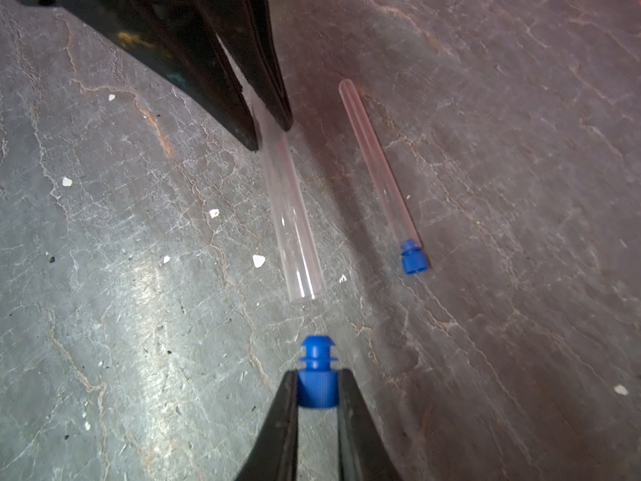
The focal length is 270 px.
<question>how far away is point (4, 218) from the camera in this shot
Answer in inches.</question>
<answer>7.4</answer>
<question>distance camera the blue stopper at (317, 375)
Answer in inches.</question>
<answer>3.5</answer>
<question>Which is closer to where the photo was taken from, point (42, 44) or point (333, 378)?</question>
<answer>point (333, 378)</answer>
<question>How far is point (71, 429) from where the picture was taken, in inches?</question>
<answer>5.9</answer>
